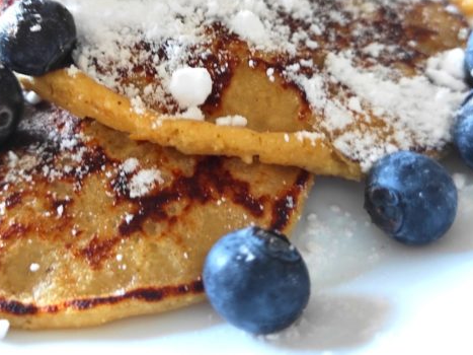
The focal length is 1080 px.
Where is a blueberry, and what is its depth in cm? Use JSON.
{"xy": [256, 280], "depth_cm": 14.7}
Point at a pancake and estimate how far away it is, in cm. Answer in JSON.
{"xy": [252, 44], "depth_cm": 17.5}
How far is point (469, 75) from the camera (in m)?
0.18
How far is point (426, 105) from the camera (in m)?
0.18
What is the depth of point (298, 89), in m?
0.17
